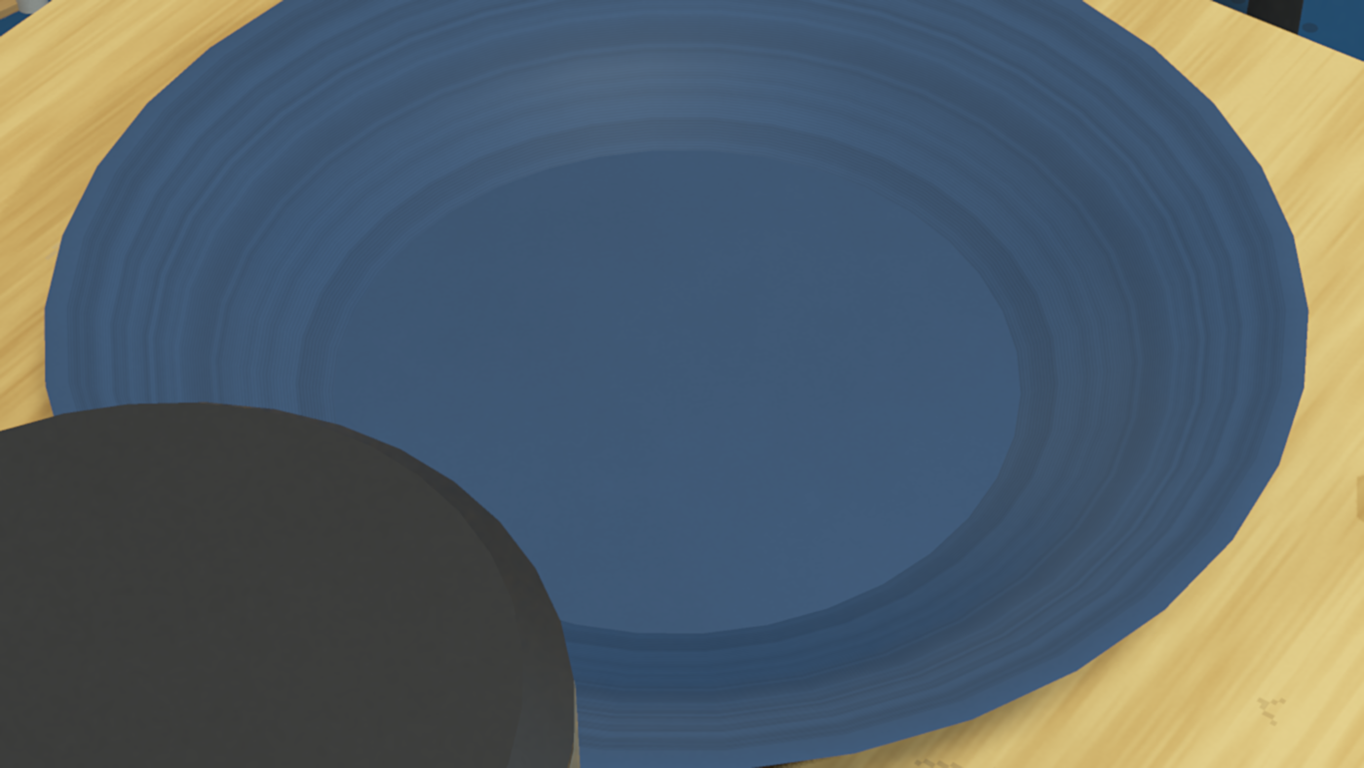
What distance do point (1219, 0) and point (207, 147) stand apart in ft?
4.21

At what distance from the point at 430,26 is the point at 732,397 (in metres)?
0.08

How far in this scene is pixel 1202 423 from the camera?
388 millimetres

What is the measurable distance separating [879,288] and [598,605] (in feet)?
0.24

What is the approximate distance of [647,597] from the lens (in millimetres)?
386

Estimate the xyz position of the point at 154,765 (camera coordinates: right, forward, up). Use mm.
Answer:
(-42, 234, -30)

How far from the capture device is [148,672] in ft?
0.79

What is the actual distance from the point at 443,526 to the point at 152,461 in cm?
2.7

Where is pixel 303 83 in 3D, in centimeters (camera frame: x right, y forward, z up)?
(-5.7, 44.0, 4.5)

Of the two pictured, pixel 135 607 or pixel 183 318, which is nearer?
pixel 135 607

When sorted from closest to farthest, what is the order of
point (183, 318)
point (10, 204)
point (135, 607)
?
point (135, 607), point (183, 318), point (10, 204)

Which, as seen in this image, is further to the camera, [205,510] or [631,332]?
[631,332]

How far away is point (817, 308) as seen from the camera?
0.42 m

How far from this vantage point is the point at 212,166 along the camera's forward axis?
0.43 metres

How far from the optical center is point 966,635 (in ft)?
1.20

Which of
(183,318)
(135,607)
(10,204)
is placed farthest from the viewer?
(10,204)

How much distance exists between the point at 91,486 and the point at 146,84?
0.734ft

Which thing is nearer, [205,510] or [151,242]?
[205,510]

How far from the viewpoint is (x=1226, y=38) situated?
47.4cm

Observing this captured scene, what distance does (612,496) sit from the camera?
398 mm

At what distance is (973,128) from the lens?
441 mm

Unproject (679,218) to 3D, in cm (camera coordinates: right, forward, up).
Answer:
(0.0, 43.8, 2.5)

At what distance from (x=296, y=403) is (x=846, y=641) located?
87 mm
